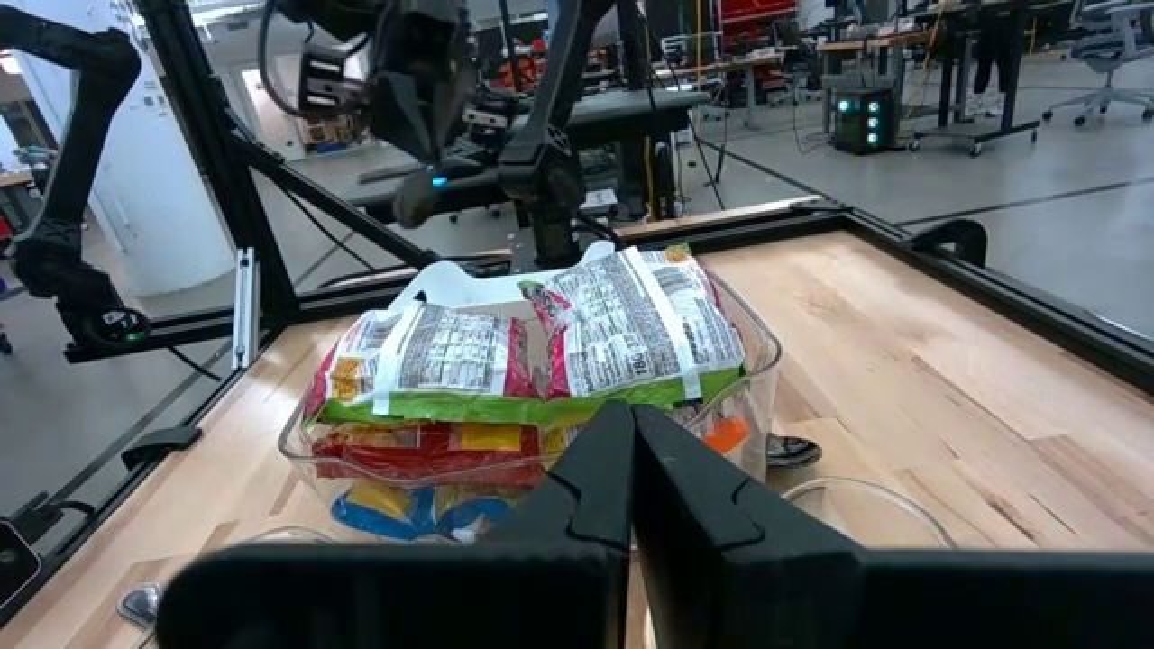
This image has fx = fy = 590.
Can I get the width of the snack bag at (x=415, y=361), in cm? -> That'd be about 11.1 cm.
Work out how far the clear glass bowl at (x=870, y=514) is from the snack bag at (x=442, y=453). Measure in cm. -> Roughly 23.5 cm.
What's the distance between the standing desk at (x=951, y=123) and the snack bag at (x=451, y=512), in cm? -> It's about 570.6 cm.
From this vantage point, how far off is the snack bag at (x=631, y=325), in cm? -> The camera is 30.1 cm from the snack bag at (x=631, y=325).
